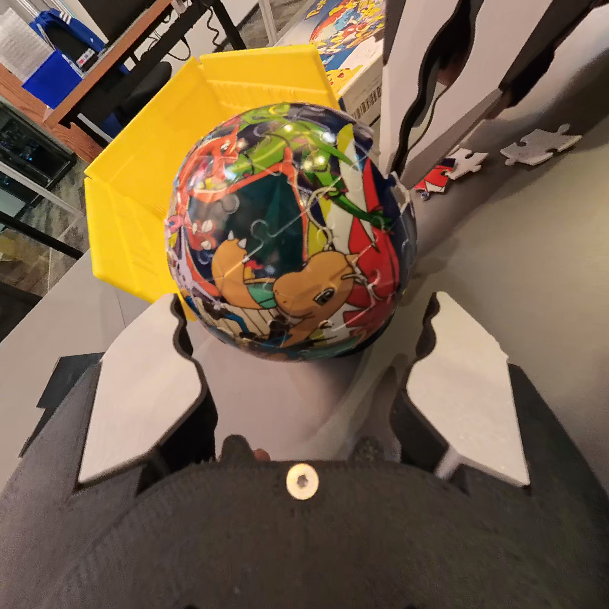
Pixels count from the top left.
Please estimate how far the spot at pixel (x=64, y=212) lies from the spot at pixel (x=97, y=330). (in meters) No need to be exact.
4.79 m
What's the depth of the spot at pixel (x=444, y=41) in this frame, in meters? No need to be exact.
0.13 m
Pick the farther one: the spot at pixel (x=64, y=212) or the spot at pixel (x=35, y=300).
the spot at pixel (x=64, y=212)
What's the extra depth of the spot at pixel (x=249, y=29) beyond the spot at pixel (x=313, y=359), in meters? No need to be exact.
3.28 m
I need to know which of the spot at pixel (x=97, y=330) and the spot at pixel (x=213, y=459) is farther from the camera.
the spot at pixel (x=97, y=330)
How far does the spot at pixel (x=35, y=300) sit from the spot at pixel (x=213, y=459), in meters? No need to be exact.
0.92 m
